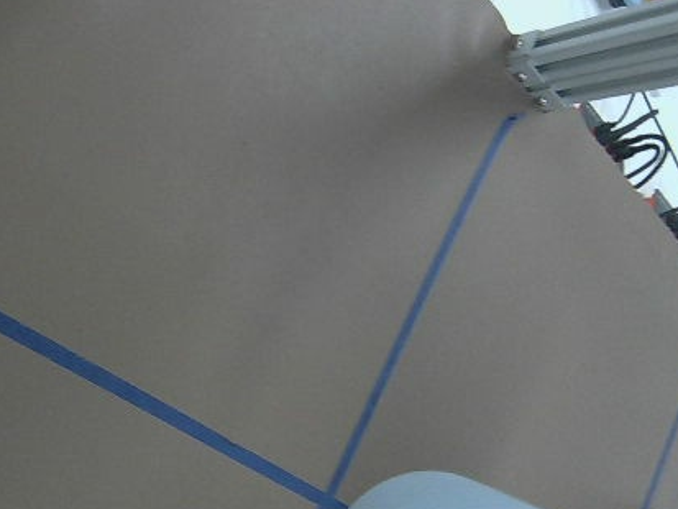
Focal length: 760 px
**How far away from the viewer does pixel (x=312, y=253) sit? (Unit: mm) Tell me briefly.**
Pixel (x=312, y=253) is at a depth of 526 mm.

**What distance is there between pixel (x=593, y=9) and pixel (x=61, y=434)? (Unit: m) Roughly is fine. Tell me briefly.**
Measured in 3D, the distance from pixel (x=593, y=9) to pixel (x=61, y=434) is 0.74 m.

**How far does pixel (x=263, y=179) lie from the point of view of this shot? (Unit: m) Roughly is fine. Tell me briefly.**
The camera sees pixel (x=263, y=179) at a depth of 0.50 m.

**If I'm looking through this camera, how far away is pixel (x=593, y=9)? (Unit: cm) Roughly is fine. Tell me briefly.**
The z-distance from the camera to pixel (x=593, y=9) is 88 cm.

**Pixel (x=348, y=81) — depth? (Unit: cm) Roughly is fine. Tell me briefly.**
In this image, the depth of pixel (x=348, y=81) is roughly 54 cm.

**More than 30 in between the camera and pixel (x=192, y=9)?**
No

